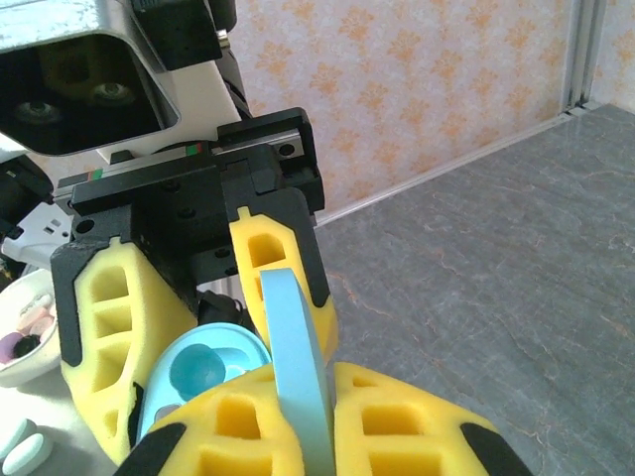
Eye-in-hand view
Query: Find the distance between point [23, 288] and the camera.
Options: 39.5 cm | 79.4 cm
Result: 79.4 cm
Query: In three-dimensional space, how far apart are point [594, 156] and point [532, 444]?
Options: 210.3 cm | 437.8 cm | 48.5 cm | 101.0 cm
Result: 48.5 cm
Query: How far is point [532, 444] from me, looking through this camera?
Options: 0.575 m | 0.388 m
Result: 0.388 m
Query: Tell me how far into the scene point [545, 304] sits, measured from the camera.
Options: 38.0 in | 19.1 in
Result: 19.1 in
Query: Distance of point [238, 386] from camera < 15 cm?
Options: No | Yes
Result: Yes
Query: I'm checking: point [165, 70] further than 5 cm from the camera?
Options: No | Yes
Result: Yes
